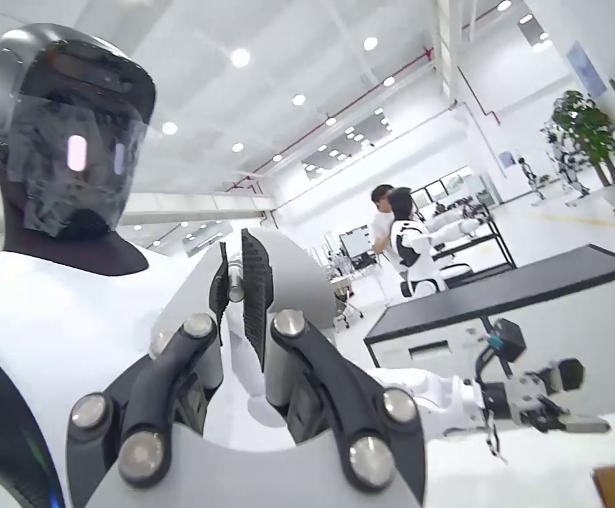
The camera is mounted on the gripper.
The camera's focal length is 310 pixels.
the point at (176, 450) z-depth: 6 cm.
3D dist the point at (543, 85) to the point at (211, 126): 525 cm.
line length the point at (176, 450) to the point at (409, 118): 684 cm.
